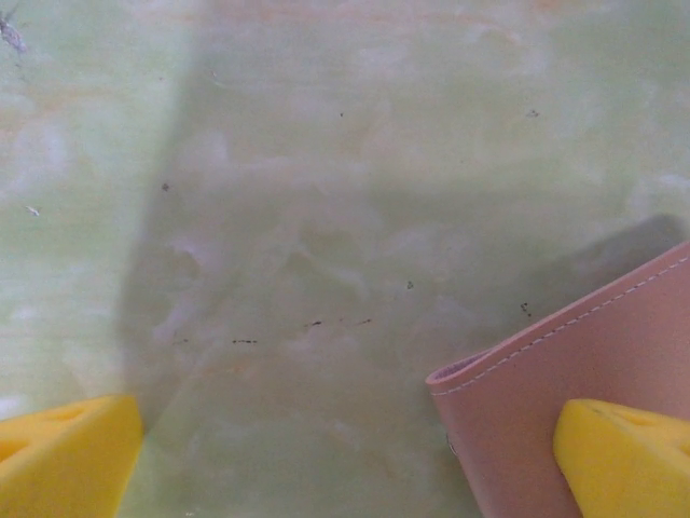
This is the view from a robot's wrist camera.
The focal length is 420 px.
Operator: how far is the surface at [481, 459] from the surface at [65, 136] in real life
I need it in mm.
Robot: 119 millimeters
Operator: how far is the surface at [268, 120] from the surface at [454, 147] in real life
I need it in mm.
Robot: 45 millimeters
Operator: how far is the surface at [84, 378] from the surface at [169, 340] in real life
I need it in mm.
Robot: 21 millimeters
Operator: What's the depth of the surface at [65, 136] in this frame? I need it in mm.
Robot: 97 millimeters
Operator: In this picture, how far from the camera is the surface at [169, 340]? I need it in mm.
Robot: 97 millimeters
